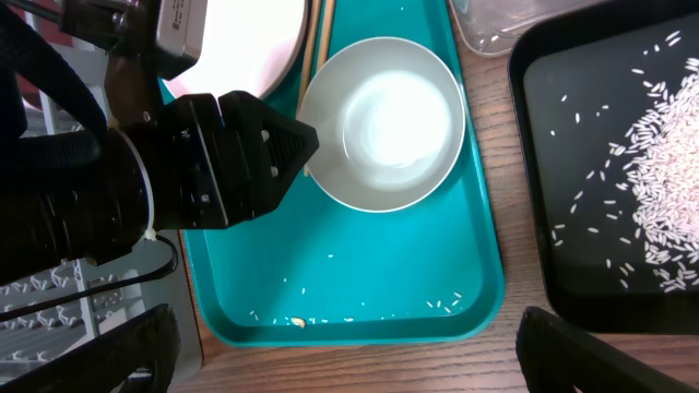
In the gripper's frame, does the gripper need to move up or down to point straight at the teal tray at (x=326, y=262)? Down.
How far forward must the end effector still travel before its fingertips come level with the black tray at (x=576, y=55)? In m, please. Approx. 0.178 meters.
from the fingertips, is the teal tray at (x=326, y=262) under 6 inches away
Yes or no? No.
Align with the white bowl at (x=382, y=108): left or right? Right.
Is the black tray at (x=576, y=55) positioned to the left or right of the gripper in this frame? Right.
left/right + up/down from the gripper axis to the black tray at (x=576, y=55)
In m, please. Right by 0.150 meters / up by 0.059 meters.
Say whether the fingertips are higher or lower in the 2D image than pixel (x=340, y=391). Higher.
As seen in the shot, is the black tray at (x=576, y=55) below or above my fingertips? Above.
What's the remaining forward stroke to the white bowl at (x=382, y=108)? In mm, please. Approx. 215 millimeters.
